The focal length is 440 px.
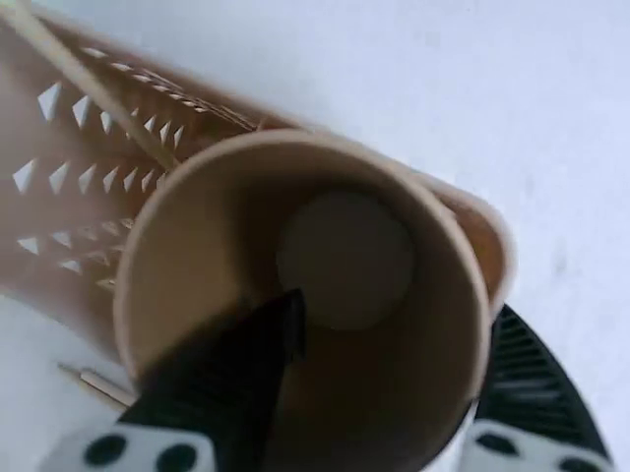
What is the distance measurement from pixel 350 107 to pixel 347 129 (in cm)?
1.3

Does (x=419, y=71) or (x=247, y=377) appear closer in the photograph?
(x=247, y=377)

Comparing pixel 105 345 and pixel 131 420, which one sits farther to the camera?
pixel 105 345

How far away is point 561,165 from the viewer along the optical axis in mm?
260

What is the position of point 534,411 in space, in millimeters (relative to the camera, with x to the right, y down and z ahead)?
(39, 33, 84)

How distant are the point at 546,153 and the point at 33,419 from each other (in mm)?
349

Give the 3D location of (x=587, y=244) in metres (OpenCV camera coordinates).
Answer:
(0.154, 0.005, 0.262)

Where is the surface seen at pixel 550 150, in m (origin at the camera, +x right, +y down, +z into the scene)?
(0.132, -0.050, 0.260)

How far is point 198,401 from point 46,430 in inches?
9.89

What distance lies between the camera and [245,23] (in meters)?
0.264

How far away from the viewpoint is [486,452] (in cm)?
7.3

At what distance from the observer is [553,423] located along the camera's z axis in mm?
81

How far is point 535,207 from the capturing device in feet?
0.858

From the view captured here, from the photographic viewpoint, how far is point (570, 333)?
26.4 centimetres

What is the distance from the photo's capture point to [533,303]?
264mm

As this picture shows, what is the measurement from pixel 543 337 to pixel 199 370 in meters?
0.231

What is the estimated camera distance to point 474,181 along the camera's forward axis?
26.1 centimetres

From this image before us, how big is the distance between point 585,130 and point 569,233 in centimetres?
6.1

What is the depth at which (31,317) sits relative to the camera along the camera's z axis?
0.272 m

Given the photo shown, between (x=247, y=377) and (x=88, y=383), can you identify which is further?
(x=88, y=383)

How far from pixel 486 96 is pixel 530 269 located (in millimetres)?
105
